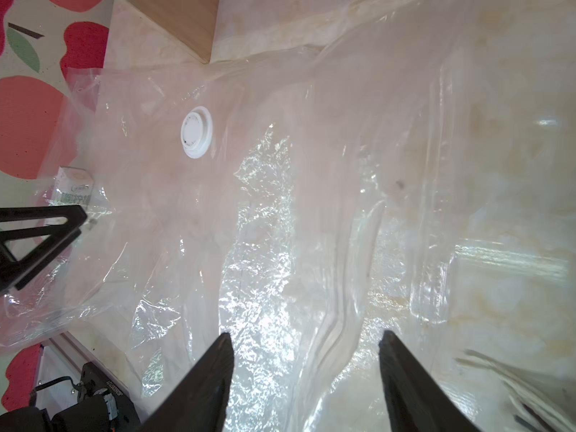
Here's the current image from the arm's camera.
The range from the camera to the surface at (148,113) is 43.6 cm.
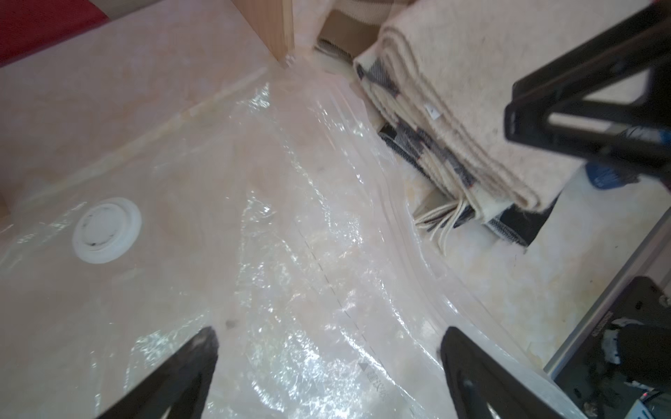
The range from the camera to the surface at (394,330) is 27.4 cm.
